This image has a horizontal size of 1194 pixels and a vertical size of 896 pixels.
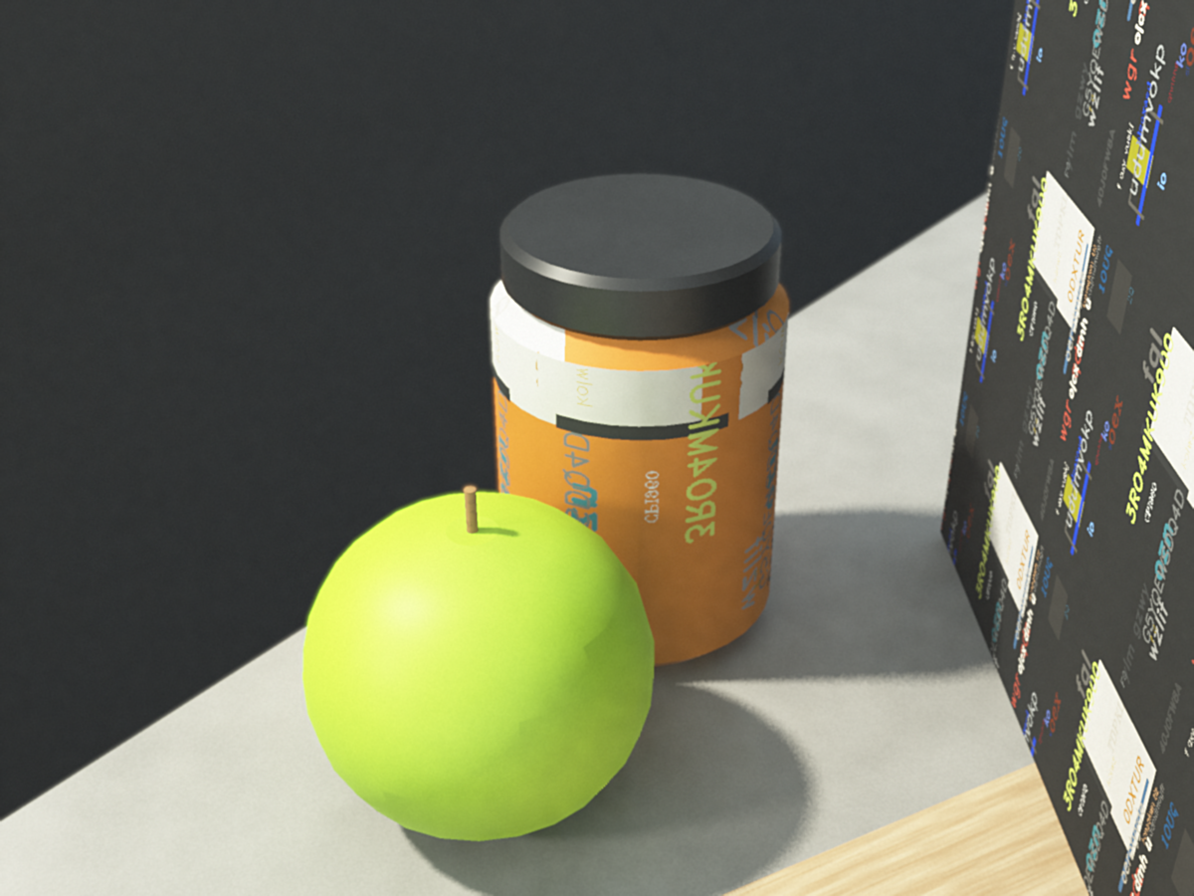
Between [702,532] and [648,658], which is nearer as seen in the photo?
[648,658]

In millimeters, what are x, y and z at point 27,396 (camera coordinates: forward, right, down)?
(582, -223, -20)

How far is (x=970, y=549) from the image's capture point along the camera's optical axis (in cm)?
39.8

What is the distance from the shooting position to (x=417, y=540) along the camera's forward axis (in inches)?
12.11

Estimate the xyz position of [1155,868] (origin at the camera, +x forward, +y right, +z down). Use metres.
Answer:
(0.278, 0.105, 0.079)

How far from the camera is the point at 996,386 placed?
371mm

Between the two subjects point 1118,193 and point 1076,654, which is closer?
point 1118,193

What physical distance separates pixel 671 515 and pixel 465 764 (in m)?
0.085

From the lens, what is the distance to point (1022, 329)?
350mm

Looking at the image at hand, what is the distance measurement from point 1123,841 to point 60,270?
445mm

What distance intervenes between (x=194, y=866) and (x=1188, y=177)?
244mm

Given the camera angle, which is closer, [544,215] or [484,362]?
[544,215]

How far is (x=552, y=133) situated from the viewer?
77.9cm

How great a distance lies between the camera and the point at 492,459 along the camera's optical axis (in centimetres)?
83.2

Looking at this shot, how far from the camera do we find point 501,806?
0.980 ft

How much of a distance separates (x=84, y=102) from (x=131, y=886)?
1.120ft

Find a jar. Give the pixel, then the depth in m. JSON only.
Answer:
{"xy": [649, 387], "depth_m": 0.330}

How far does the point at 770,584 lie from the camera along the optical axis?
0.409 m
